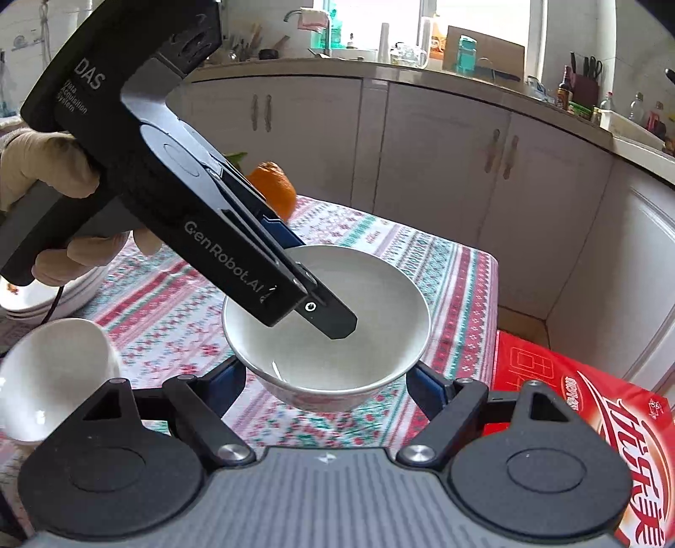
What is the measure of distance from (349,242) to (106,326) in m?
0.329

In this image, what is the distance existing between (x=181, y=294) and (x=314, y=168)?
34.84 inches

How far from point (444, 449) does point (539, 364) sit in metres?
0.310

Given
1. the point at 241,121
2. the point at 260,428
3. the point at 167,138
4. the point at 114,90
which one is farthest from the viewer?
the point at 241,121

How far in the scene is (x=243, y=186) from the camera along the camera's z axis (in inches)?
6.97

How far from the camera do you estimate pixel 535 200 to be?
809 millimetres

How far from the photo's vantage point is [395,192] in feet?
3.316

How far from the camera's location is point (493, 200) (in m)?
0.878

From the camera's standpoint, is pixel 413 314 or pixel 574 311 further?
pixel 574 311

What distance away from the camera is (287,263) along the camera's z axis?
126 millimetres

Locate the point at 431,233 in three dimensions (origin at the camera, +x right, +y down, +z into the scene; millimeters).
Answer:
(361, -195, 1036)

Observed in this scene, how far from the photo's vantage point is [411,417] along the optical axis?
22.7cm

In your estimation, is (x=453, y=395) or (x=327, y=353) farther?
(x=327, y=353)

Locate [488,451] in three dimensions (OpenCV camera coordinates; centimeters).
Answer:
(3.3, 3.3, 5.2)

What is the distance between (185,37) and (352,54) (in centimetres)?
148.7

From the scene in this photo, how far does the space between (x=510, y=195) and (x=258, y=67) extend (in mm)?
965

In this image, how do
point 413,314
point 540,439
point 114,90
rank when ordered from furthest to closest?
point 413,314 > point 114,90 > point 540,439

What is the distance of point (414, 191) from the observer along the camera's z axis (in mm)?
980

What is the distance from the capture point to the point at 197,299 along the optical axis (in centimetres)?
31.6

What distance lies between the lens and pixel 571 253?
829 millimetres

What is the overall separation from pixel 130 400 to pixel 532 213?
108.3cm

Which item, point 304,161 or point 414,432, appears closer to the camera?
point 414,432

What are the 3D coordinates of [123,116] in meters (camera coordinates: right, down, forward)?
(-0.070, -0.060, 0.078)
